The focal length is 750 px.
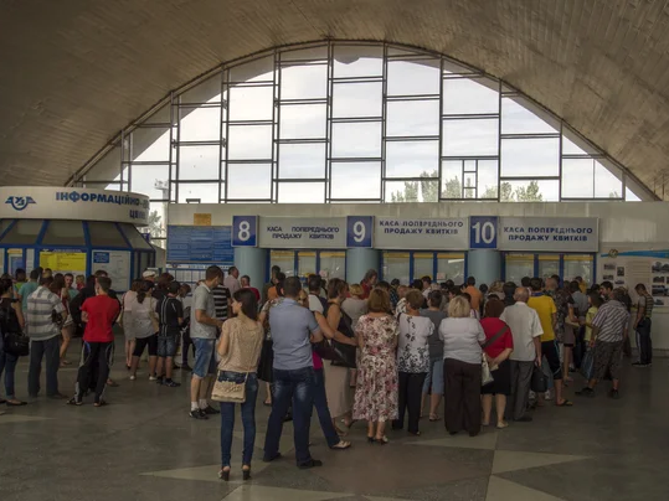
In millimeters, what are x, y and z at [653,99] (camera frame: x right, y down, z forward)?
(7079, -3346, 16650)

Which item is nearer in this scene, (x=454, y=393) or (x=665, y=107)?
(x=454, y=393)

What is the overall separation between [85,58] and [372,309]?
58.2ft

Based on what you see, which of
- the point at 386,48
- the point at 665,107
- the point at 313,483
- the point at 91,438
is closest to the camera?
the point at 313,483

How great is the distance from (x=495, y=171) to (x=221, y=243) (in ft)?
30.1

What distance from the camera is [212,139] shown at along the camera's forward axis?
25535mm

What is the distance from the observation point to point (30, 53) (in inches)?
792

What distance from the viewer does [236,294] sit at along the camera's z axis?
19.1 ft

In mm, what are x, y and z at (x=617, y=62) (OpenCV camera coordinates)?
(6127, -4071, 16245)

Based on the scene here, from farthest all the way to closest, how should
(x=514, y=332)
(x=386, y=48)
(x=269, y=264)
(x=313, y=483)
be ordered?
(x=386, y=48) → (x=269, y=264) → (x=514, y=332) → (x=313, y=483)

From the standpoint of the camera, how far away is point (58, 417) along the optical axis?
801 centimetres

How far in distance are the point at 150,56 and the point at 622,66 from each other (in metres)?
14.3

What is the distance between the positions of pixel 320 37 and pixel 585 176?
9.78m

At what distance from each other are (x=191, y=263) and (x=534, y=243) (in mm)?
8832

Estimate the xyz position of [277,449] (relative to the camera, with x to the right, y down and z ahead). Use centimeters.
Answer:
(-49, 171, 643)

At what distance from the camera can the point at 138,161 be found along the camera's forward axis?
26396 mm

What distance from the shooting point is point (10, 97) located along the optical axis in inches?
841

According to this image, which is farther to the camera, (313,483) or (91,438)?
(91,438)

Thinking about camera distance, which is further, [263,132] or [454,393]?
[263,132]

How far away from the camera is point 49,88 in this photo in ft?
73.0

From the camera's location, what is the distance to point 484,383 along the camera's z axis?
25.5ft

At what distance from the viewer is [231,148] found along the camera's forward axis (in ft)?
83.0

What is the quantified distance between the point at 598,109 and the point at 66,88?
1553cm
